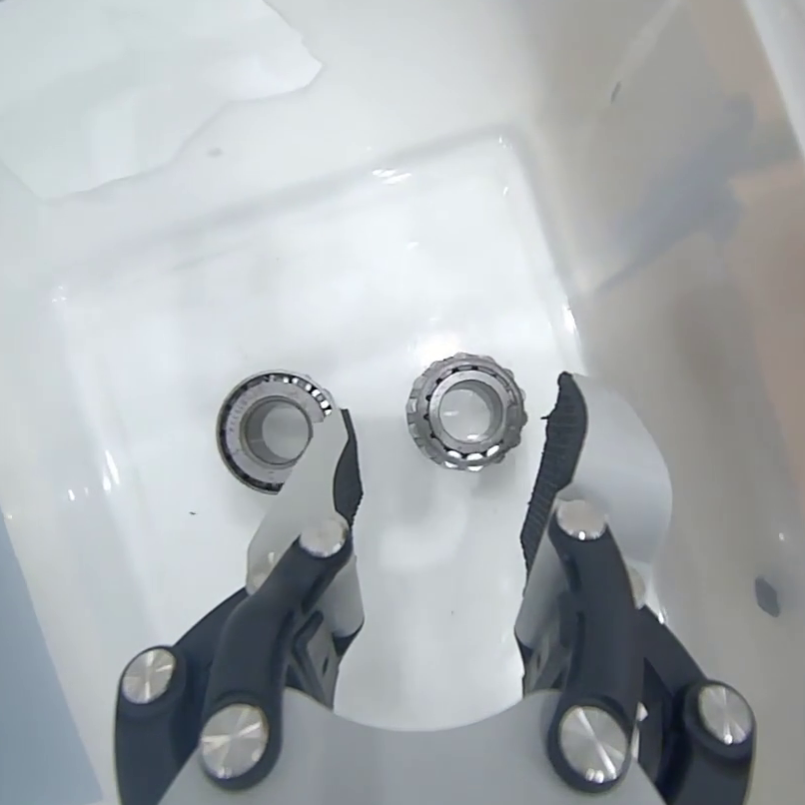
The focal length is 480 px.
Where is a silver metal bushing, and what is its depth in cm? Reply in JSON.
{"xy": [466, 416], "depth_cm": 15.3}
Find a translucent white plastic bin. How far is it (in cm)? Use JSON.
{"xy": [577, 138], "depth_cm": 13.0}
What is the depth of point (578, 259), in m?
0.154
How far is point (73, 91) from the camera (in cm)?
9.4
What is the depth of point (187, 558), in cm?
16.0
